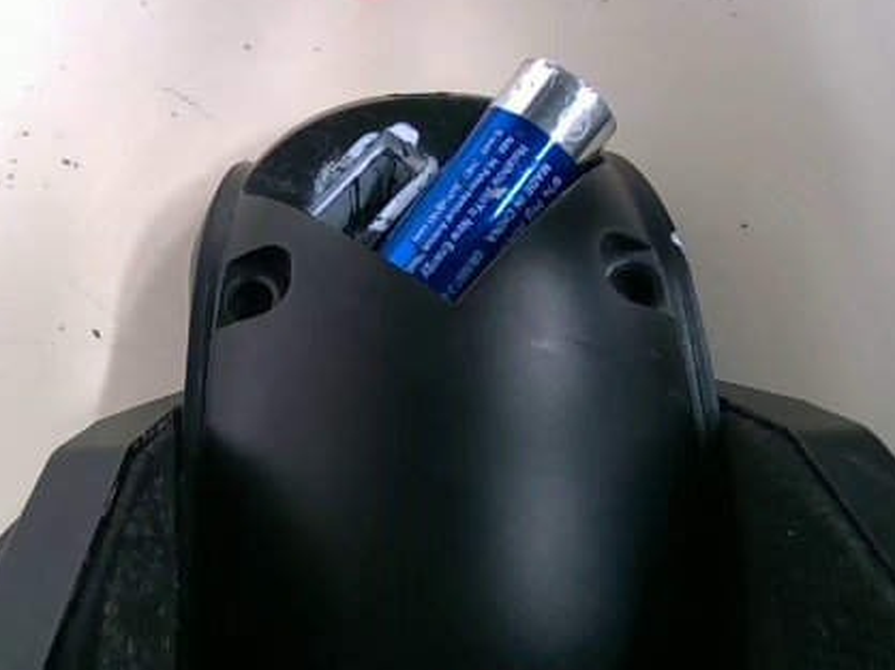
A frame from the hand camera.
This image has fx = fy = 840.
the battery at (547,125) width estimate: 1.1 cm.
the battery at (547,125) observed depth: 9.2 cm.
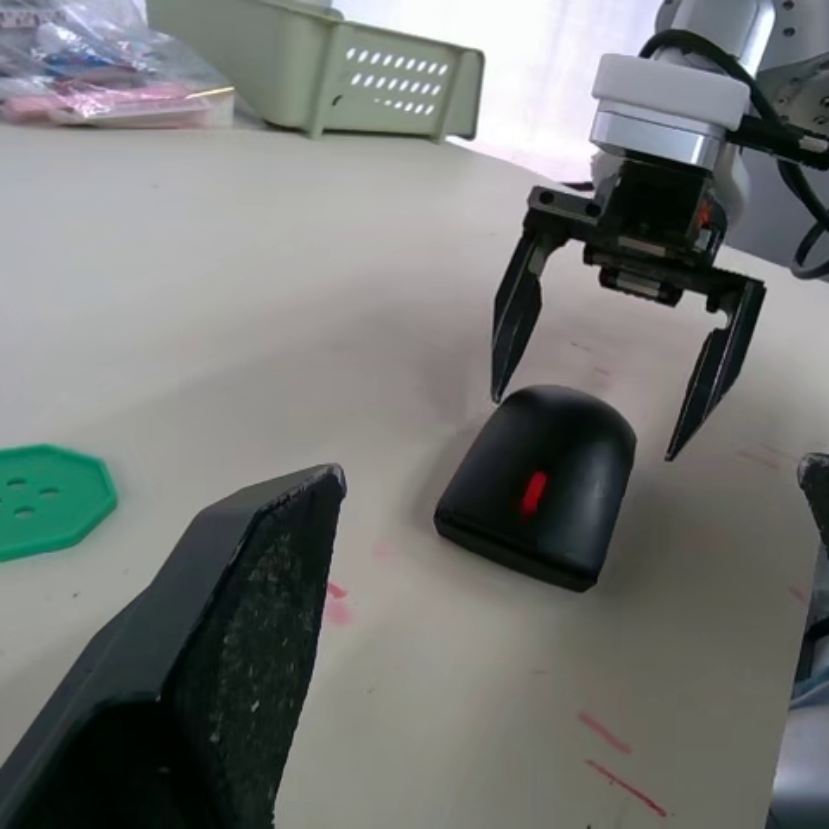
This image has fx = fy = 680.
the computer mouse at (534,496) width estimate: 5.8 cm.
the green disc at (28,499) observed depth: 19.7 cm.
